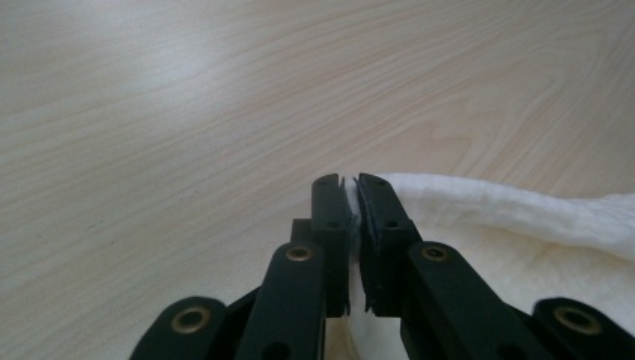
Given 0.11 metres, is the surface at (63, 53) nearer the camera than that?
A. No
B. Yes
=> A.
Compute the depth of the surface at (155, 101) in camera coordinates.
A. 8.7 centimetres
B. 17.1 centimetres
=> B.
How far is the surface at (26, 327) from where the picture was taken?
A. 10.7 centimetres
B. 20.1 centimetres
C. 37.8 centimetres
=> A.
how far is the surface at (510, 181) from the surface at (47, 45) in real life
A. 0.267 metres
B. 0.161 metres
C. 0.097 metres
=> A.
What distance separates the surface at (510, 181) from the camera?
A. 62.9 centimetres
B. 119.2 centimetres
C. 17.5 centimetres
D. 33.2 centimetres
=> C.
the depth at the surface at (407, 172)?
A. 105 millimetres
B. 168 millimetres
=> B.
